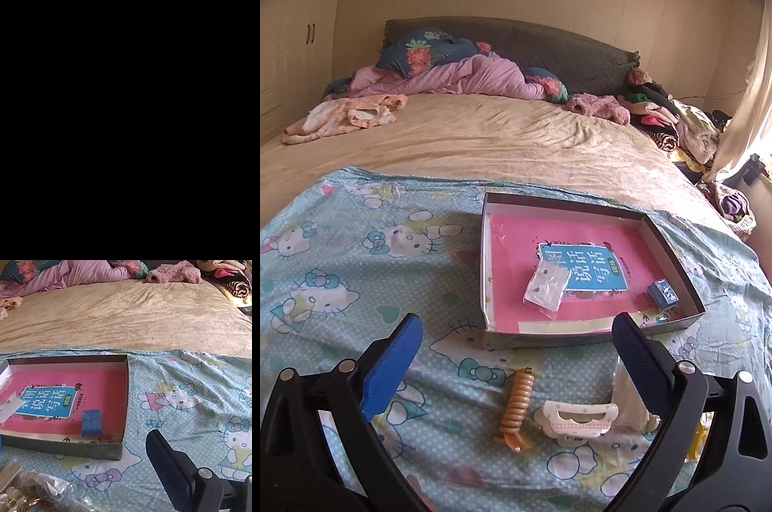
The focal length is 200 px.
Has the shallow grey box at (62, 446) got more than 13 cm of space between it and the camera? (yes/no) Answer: Yes
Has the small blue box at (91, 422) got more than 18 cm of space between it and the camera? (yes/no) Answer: Yes
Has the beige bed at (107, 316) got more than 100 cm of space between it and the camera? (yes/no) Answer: No
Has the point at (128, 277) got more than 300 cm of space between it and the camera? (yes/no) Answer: No
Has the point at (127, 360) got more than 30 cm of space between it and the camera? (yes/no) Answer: Yes
